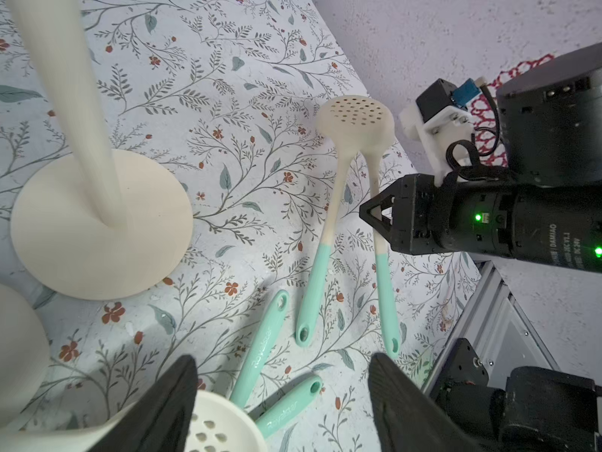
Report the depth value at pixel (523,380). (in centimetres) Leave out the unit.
29.8
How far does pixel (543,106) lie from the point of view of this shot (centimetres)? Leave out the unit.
14.7
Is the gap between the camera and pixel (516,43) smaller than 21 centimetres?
no
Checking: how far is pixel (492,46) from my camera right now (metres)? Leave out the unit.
0.424
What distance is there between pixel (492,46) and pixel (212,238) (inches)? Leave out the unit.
20.5
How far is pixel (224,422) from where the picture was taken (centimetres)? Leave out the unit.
17.0
